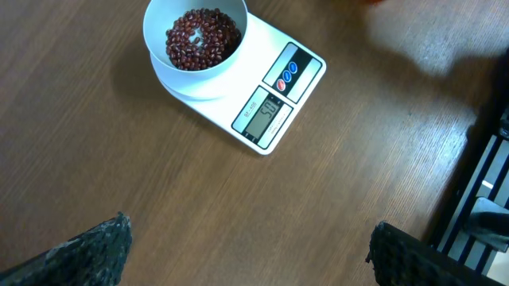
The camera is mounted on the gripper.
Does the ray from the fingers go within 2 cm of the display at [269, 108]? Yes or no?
No.

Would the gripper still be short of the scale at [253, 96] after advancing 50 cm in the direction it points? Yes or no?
No.

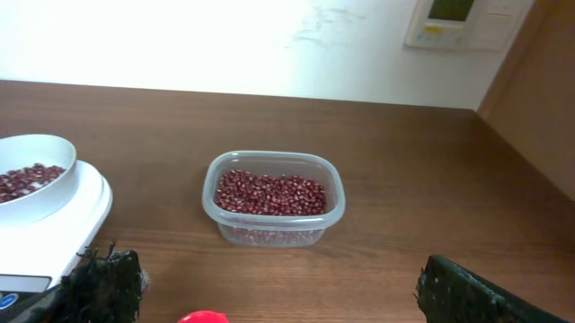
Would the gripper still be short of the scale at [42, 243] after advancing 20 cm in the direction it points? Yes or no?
No.

